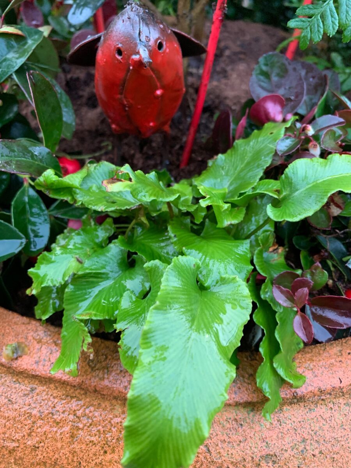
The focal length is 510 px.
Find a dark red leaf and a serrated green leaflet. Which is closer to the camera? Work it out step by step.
Dark red leaf: at (222, 133), depth ≈ 43.6 cm
Serrated green leaflet: at (267, 351), depth ≈ 33.4 cm
Depths: 33.4 < 43.6
Closer: serrated green leaflet
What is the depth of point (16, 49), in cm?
39.3
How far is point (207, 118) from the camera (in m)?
0.55
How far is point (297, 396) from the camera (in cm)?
33.8
